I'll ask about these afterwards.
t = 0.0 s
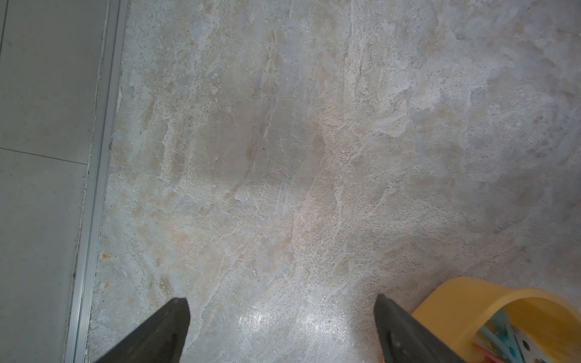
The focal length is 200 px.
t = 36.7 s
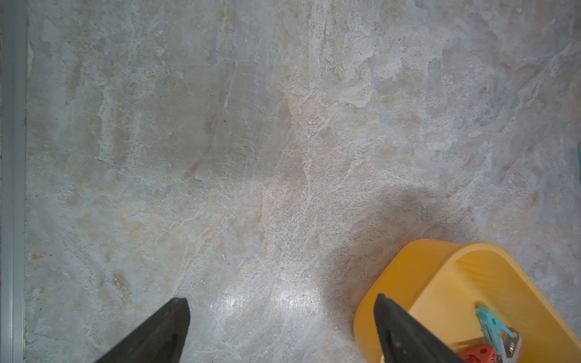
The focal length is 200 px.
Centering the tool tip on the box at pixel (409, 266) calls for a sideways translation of 11.9 cm right.
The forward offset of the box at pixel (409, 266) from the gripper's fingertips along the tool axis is 7.8 cm.
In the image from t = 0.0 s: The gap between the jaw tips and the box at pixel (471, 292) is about 18.2 cm.
